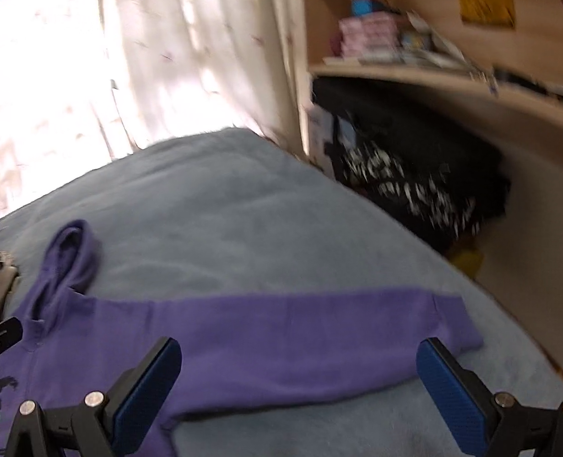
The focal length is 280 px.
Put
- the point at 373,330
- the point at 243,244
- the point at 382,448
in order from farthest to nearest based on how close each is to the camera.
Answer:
the point at 243,244 → the point at 373,330 → the point at 382,448

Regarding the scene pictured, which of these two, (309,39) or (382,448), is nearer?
(382,448)

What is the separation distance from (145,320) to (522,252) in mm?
992

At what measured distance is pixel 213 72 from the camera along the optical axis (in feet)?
3.645

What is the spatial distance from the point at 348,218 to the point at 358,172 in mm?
438

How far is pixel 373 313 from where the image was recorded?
316mm

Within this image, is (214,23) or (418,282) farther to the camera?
(214,23)

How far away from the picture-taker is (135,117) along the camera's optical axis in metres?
1.079

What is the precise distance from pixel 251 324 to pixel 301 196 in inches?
12.95

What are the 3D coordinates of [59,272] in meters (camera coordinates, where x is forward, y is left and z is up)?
(0.430, 0.454, -0.075)

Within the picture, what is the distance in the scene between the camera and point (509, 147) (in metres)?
0.596

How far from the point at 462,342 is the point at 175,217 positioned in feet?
1.884

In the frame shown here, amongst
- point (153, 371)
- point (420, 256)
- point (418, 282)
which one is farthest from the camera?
point (420, 256)

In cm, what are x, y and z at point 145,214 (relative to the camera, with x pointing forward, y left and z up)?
(61.6, 32.7, 4.0)

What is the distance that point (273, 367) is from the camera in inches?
10.56

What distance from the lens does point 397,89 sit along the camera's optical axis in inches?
34.73

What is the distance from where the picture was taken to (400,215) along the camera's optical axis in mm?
695

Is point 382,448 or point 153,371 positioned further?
point 382,448

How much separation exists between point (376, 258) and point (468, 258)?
0.596 meters

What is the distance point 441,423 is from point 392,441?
0.177 feet

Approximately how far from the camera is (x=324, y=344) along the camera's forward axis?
290mm

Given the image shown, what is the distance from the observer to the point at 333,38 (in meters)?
0.983

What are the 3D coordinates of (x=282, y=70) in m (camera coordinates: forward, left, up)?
(1.099, 0.005, 0.705)
